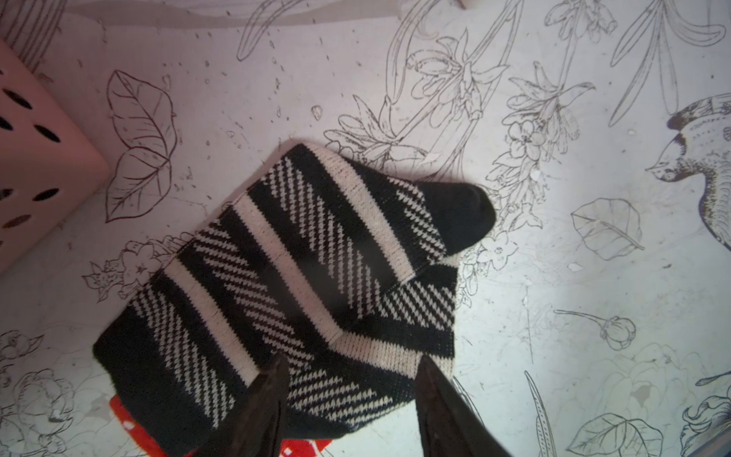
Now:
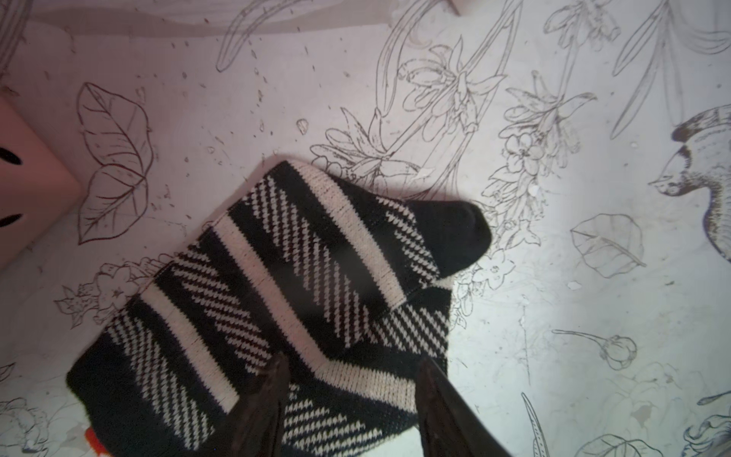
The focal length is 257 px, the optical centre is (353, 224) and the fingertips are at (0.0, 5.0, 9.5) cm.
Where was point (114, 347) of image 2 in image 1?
[138, 319]
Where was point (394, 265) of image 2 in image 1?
[404, 242]
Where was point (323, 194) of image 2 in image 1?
[338, 174]
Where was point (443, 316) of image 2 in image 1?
[450, 292]
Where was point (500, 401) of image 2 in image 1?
[504, 379]
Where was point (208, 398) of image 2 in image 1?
[227, 368]
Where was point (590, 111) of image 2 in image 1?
[589, 100]
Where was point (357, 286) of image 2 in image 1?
[369, 261]
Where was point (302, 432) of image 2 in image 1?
[316, 399]
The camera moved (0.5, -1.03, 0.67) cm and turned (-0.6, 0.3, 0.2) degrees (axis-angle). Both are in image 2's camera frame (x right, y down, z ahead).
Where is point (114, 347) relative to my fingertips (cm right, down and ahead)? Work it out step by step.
Match in image 1: (138, 319)
Lens distortion: small
Without the rotation = (138, 319) rotated by (0.6, -0.3, -0.2) degrees = (137, 317)
Disparity in y = 317 − 347 = -30 px
Pixels from centre = 317 − 224 = 93 px
Depth = (focal length × move down − pixels from centre × move ahead) / disparity = (257 × (-1.03) − 93 × 0.67) / (-30) = (-264.71 − 62.31) / (-30) = -327.02 / (-30) = 10.9 cm
Right of the camera ≈ -10.2 cm
Down from the camera ≈ 4.9 cm
From the fingertips = (right, down, depth) − fingertips = (-10.2, 4.9, 10.9) − (0.0, 5.0, 9.5) = (-10.2, -0.1, 1.4) cm
Would closing now pinch that exact spot? no
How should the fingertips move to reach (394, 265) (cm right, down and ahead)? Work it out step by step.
Match in image 1: (404, 242)
Lens distortion: small
Without the rotation = (404, 242) rotated by (0.6, -0.3, -0.2) degrees = (403, 239)
Disparity in y = 239 − 265 = -26 px
Pixels from centre = 239 − 224 = 15 px
Depth = (focal length × move down − pixels from centre × move ahead) / disparity = (257 × (-1.03) − 15 × 0.67) / (-26) = (-264.71 − 10.05) / (-26) = -274.76 / (-26) = 10.6 cm
Right of the camera = (x − centre x) × depth / focal length = (394 − 353) × 10.6 / 257 = 1.7 cm
Down from the camera = (y − centre y) × depth / focal length = (265 − 224) × 10.6 / 257 = 1.7 cm
From the fingertips = (right, down, depth) − fingertips = (1.7, 1.7, 10.6) − (0.0, 5.0, 9.5) = (1.7, -3.3, 1.1) cm
Would closing now pinch that exact spot? no
